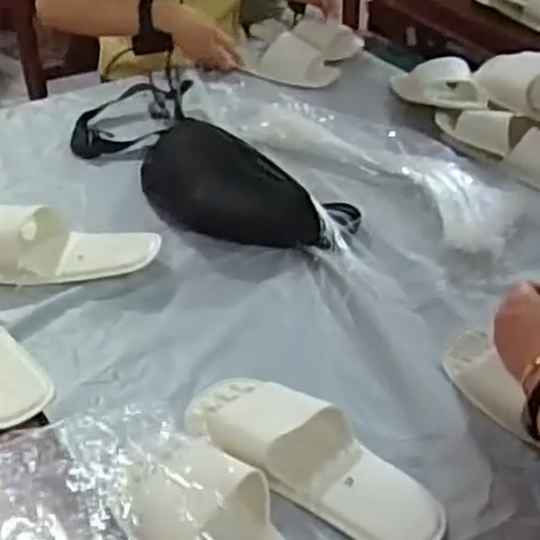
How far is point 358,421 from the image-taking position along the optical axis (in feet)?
2.424

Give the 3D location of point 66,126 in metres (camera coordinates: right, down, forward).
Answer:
(-0.277, -0.194, 1.078)

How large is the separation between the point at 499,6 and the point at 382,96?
224 mm

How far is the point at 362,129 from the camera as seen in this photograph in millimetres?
1063

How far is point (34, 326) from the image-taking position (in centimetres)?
78.8

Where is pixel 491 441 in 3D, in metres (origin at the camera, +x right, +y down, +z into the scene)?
(0.203, 0.157, 0.695)

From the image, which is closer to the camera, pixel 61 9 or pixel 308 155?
pixel 308 155

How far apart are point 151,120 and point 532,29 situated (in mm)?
578

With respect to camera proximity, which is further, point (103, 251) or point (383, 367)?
point (103, 251)

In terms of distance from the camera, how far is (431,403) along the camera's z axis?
74.2cm

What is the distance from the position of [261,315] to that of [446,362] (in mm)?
197

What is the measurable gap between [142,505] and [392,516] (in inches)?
8.16

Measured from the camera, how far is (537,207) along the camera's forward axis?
1.035m

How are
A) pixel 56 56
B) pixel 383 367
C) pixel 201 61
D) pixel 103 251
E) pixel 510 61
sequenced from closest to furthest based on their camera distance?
1. pixel 383 367
2. pixel 103 251
3. pixel 510 61
4. pixel 201 61
5. pixel 56 56

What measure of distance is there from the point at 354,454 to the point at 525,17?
79.1 centimetres

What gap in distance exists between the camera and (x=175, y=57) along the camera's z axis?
1.276m

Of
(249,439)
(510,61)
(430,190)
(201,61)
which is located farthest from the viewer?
(201,61)

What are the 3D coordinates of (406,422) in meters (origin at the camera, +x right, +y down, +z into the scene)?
(0.131, 0.147, 0.728)

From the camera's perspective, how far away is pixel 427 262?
92.8 centimetres

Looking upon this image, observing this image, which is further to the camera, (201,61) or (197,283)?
(201,61)

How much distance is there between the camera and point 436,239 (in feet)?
3.129

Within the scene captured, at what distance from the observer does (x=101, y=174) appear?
39.92 inches

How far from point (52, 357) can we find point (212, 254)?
0.226 m
